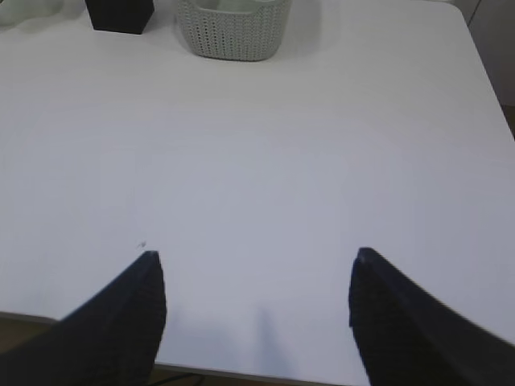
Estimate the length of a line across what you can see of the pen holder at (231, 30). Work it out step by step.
True size ≈ 13.2 cm
Edge pixels: (182, 30), (283, 30)
Size in pixels = 283 - 182 = 101 px
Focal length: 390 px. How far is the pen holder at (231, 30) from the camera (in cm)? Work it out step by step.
Depth = focal length · true size / size in pixels = 390 · 13.2 / 101 = 51.0 cm
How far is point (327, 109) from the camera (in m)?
0.484
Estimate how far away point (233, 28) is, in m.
0.492
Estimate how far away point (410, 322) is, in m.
0.080
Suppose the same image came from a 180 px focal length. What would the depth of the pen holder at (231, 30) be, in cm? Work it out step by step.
Depth = focal length · true size / size in pixels = 180 · 13.2 / 101 = 23.5 cm
